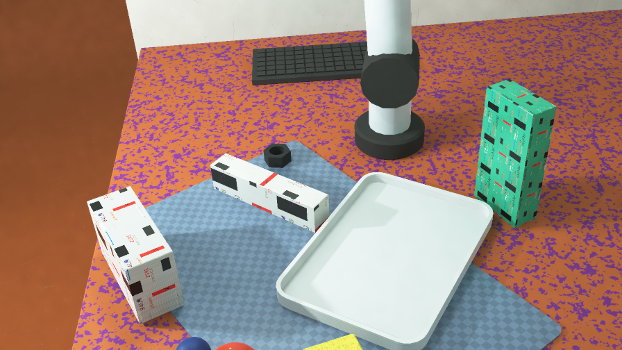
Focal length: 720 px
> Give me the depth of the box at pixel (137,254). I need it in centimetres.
85.7 cm
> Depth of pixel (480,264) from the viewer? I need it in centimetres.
95.4 cm
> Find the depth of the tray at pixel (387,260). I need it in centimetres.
95.9 cm
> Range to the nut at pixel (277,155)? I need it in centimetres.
113.7 cm
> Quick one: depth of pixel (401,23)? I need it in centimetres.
104.1 cm
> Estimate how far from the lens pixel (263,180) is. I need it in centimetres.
104.2 cm
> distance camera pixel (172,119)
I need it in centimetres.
128.5 cm
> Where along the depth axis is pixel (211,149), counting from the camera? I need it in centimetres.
120.1 cm
